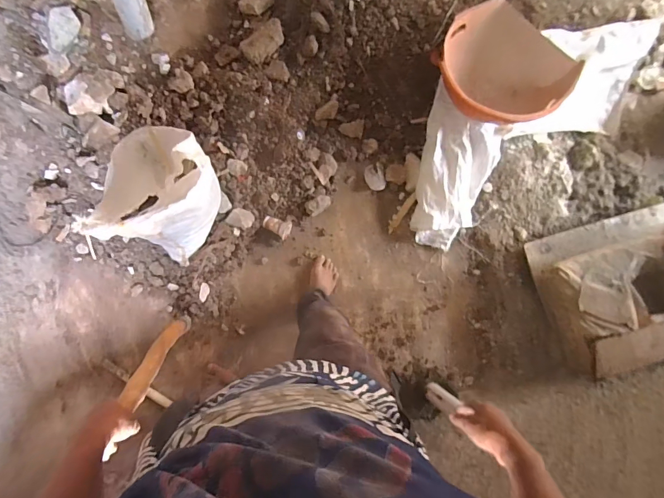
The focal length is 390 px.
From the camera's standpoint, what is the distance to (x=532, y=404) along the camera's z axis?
47.47 inches

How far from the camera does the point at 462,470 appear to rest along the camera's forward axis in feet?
3.250

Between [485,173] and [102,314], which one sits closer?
[102,314]

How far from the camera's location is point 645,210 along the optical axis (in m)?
1.476

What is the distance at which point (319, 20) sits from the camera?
1.213m

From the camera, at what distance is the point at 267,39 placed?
1.229 meters

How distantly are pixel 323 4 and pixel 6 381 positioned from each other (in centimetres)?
134.4

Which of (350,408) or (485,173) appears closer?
(350,408)

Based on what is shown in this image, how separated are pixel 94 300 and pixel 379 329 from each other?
0.940m

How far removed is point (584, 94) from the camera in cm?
142.6

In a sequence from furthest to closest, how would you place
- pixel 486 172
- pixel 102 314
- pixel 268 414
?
pixel 486 172 > pixel 102 314 > pixel 268 414

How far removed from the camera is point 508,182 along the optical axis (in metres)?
1.404

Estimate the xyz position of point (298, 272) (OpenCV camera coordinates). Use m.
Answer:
(-0.115, 0.083, 1.345)

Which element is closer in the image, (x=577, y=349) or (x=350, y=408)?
(x=350, y=408)

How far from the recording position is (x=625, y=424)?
39.68 inches

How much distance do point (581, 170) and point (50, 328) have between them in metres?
1.856

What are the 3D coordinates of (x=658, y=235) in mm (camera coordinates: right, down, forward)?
(1120, -45, 1359)

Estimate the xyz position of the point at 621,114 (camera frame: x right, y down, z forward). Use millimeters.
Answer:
(1125, -520, 1552)

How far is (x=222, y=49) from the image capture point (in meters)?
1.274

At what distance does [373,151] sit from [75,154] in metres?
0.954

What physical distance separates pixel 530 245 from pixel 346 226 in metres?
0.655

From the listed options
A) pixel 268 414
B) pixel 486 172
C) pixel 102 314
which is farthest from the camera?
pixel 486 172

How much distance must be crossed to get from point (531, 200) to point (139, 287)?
1.378 metres
